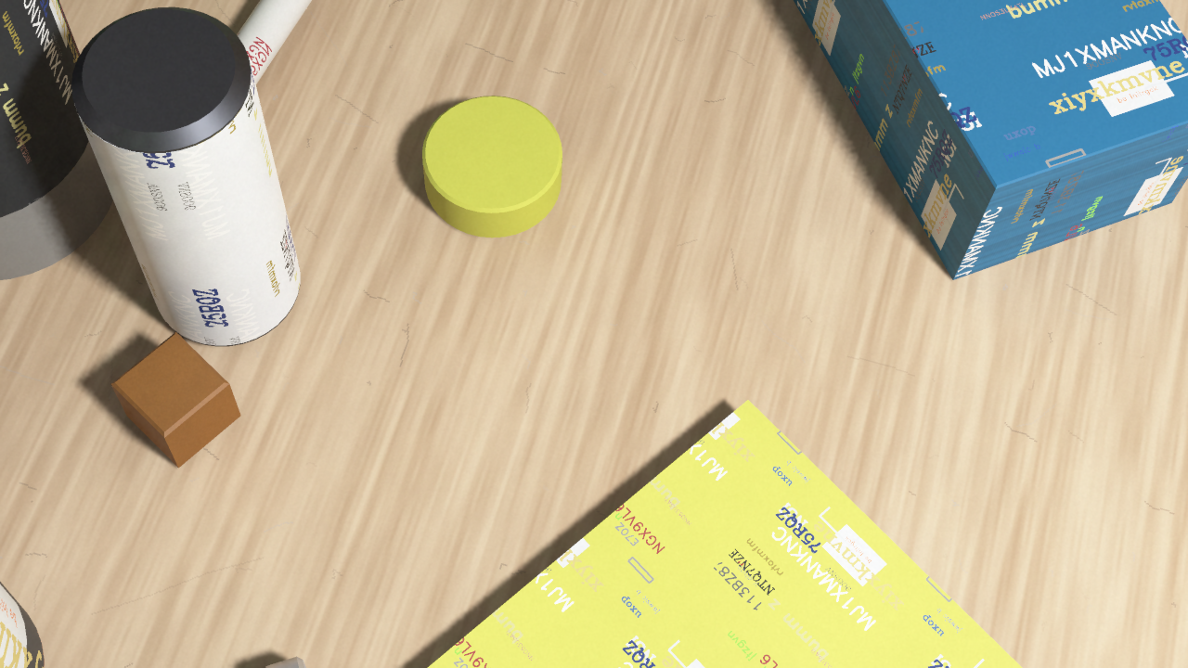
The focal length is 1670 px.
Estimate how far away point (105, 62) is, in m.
0.497
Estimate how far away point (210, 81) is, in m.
0.495
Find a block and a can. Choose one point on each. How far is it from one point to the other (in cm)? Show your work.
Block: at (176, 399), depth: about 56.3 cm
Can: at (190, 171), depth: about 50.0 cm
Gap across the image: about 7.4 cm
Depth gap = 56.3 - 50.0 = 6.3 cm
Total distance = sqrt(gap across the image^2 + depth gap^2) = sqrt(7.4^2 + 6.3^2) = 9.7 cm
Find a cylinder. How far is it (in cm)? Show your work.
Location: (492, 166)
Opposite edges: (492, 96), (492, 237)
Size in the image = 237 - 96 = 141 px
Actual size: about 5.5 cm
Depth = focal length * actual size / size in the image = 1670 * 5.5 / 141 = 65.1 cm
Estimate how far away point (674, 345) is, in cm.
61.1
